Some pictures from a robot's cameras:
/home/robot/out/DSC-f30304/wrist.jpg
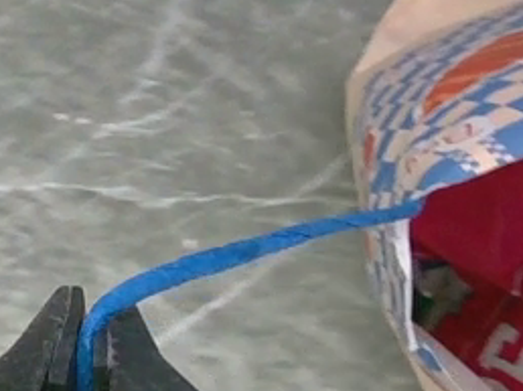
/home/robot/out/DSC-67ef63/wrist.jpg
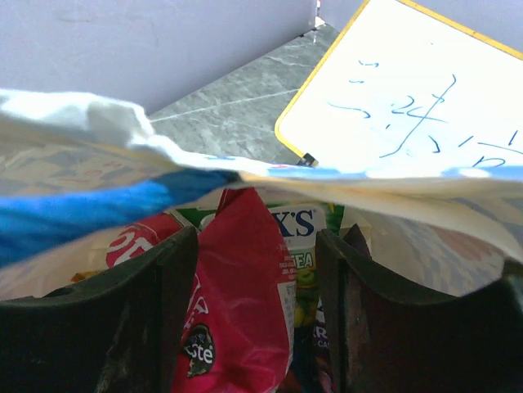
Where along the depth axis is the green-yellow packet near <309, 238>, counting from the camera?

24.7 cm

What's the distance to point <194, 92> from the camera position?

49.5 cm

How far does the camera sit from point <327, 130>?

38.2 cm

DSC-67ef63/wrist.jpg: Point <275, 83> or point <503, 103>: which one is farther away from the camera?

Point <275, 83>

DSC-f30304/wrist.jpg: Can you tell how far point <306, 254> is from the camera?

43.5 cm

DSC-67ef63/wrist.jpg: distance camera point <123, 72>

43.7 cm

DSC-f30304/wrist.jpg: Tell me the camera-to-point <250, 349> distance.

42.5 cm

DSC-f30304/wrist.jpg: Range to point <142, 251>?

41.0 cm

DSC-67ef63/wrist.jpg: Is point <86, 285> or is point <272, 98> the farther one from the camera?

Point <272, 98>

